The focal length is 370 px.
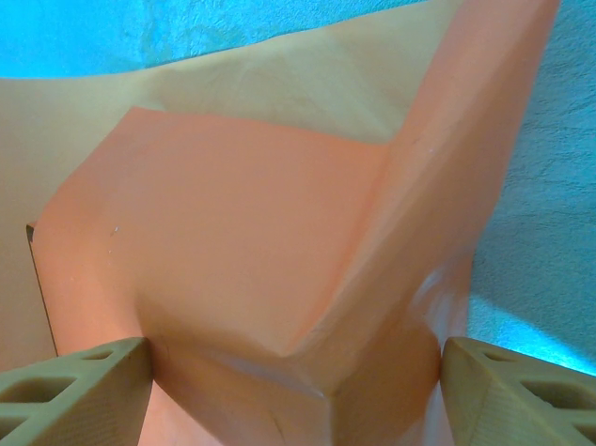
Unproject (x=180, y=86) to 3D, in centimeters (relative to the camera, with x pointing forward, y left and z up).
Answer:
(17.1, 5.5, 6.3)

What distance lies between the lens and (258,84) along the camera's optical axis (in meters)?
0.140

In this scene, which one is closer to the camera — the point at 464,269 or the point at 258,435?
the point at 258,435

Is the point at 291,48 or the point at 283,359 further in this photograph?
the point at 291,48

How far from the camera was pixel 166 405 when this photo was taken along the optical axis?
101mm

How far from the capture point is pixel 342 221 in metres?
0.087

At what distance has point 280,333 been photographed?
0.239 feet

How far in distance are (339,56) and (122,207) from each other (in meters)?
0.082

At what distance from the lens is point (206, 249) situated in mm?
92

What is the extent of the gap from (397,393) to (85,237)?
0.330ft

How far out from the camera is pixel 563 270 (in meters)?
0.091

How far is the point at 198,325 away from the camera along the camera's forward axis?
81mm

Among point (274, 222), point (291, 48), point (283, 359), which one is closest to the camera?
point (283, 359)

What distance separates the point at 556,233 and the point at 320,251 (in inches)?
2.33

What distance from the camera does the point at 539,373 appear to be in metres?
0.073

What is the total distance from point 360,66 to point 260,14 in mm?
46

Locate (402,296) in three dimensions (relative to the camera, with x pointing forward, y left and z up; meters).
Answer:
(0.081, -0.023, -0.016)

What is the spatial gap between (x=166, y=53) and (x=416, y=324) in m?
0.161

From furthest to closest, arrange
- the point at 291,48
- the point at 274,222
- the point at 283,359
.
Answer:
the point at 291,48 → the point at 274,222 → the point at 283,359

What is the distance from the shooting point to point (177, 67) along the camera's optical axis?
0.556 feet

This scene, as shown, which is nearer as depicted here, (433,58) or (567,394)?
(567,394)

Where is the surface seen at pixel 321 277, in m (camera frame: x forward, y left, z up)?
(0.078, -0.005, -0.012)

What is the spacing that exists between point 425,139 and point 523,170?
28 millimetres
